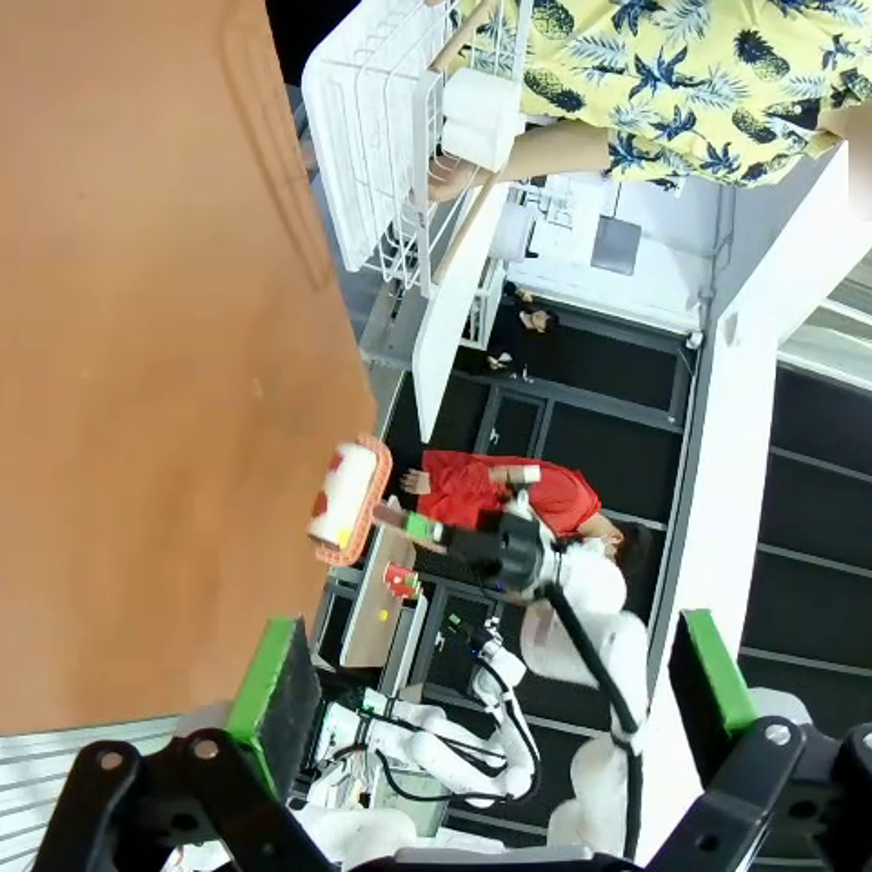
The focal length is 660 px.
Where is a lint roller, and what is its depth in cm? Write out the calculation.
Pixel: (346, 504)
Edge pixels: (326, 562), (372, 437)
Size in pixels = √((372 - 326)² + (562 - 437)²) = 133 px
Actual size ≈ 14.0 cm
Depth = focal length × actual size / size in pixels = 660 × 14.0 / 133 = 69.5 cm
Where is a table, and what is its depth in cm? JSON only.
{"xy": [86, 364], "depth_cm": 38.3}
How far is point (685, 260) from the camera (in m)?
3.882
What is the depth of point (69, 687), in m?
0.417
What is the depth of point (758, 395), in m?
3.690
